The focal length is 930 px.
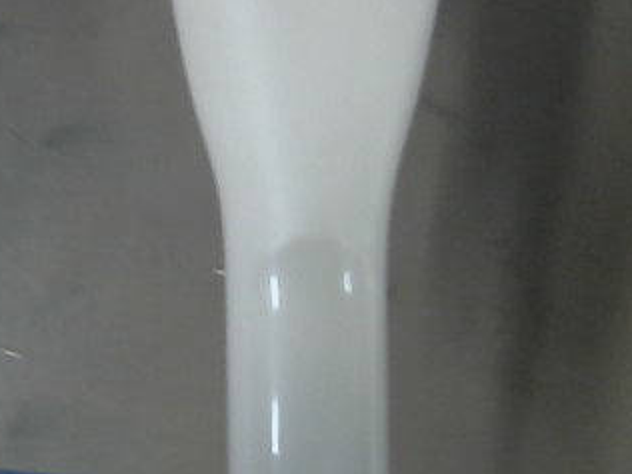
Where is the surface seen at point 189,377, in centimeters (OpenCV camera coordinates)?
(-3.3, 3.7, 24.1)

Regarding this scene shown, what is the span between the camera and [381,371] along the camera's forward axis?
124 mm

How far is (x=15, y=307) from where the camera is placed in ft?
0.760

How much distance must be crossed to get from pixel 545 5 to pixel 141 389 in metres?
0.138

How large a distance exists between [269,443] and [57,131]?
0.127 m

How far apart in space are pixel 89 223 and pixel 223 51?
12.4 cm

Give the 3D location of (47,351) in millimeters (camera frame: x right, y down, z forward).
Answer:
(-69, 30, 235)

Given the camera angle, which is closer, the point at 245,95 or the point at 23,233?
the point at 245,95

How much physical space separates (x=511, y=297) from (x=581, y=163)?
0.124ft

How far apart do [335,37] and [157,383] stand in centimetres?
14.8

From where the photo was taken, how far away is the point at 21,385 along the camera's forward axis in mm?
237

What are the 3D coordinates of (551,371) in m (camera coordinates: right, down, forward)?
(0.061, 0.035, 0.250)

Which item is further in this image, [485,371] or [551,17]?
[485,371]

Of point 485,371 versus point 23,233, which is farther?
point 485,371

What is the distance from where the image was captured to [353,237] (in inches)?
4.66

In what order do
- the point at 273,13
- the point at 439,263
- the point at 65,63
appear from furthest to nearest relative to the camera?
1. the point at 439,263
2. the point at 65,63
3. the point at 273,13

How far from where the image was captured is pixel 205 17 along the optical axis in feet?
0.377

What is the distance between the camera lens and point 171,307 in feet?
0.773

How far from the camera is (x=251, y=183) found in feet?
0.386

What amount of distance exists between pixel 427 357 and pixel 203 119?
139 mm

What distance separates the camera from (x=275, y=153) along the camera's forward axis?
11.6 cm

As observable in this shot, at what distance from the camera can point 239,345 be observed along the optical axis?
123 millimetres

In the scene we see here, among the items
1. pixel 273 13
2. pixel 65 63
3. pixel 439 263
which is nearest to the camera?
pixel 273 13
